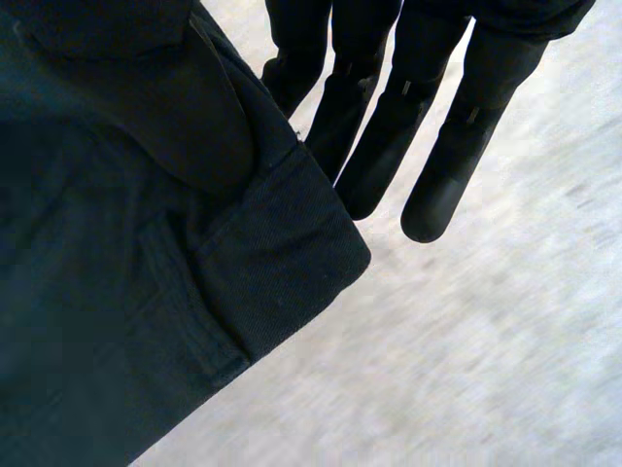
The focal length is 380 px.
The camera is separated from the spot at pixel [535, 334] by 21.2 inches.
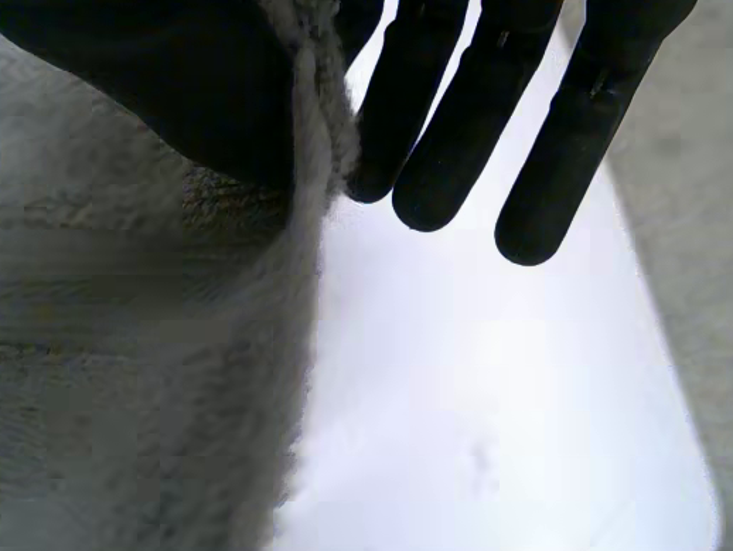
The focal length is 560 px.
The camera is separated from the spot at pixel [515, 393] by 17.4 inches.
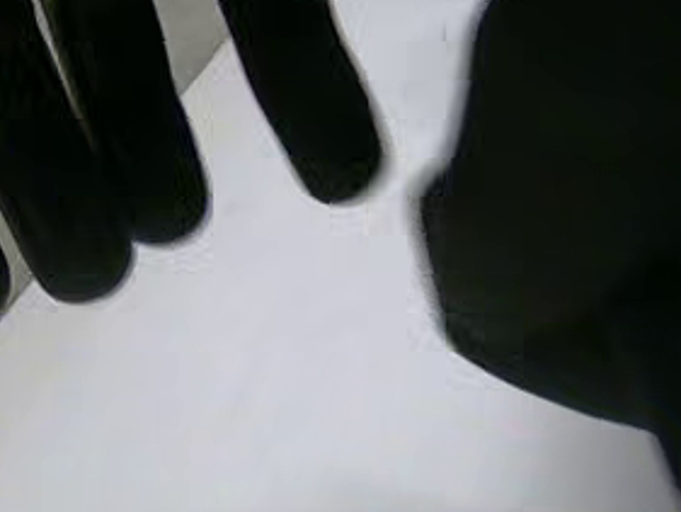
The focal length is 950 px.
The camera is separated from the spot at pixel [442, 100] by 19.5 inches.
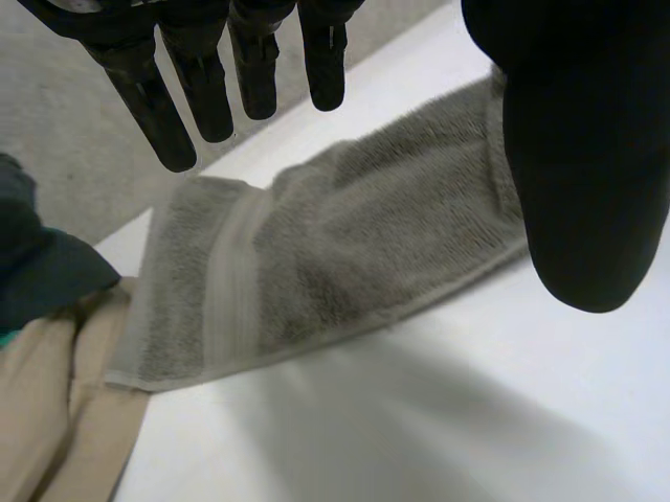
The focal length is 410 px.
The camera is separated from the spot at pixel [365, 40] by 32.1 inches.
